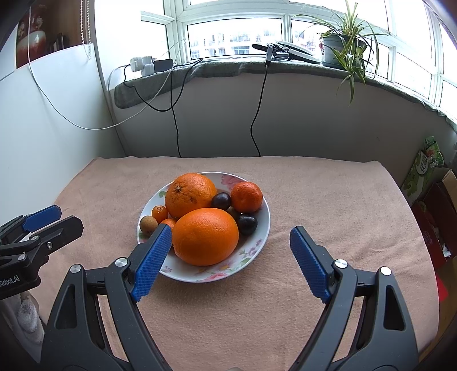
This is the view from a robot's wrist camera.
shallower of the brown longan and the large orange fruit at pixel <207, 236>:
large orange fruit
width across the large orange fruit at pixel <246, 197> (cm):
3.9
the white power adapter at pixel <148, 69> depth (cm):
41.7
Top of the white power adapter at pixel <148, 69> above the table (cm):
22.3
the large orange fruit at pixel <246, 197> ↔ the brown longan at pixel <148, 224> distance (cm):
12.8
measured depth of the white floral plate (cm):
19.0
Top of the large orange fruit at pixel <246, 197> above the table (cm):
5.9
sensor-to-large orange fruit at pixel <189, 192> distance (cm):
21.5
